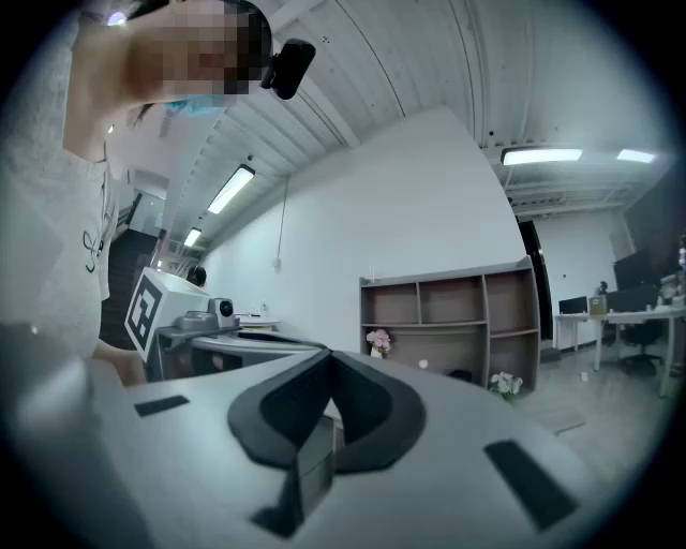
From where this photo was taken, how far away is the spot at pixel (339, 327)? Measure in metres.
approximately 1.10m
Which sits closer to the camera, the spot at pixel (403, 190) or the spot at pixel (284, 256), in this frame?
the spot at pixel (403, 190)
What's the depth to the spot at pixel (378, 143)? Measure in metres.
approximately 1.23m
Need the closer of the spot at pixel (374, 273) and the spot at pixel (232, 262) to the camera.
the spot at pixel (374, 273)
What's the depth to the spot at pixel (323, 219)? Measure in metres.
approximately 1.40m
I want to know how far the spot at pixel (374, 273) is from the spot at pixel (284, 256). Measure in metres.
approximately 0.97m
Please estimate how far the spot at pixel (339, 327) lies from the spot at pixel (323, 219). Measure in metres.
approximately 0.92m
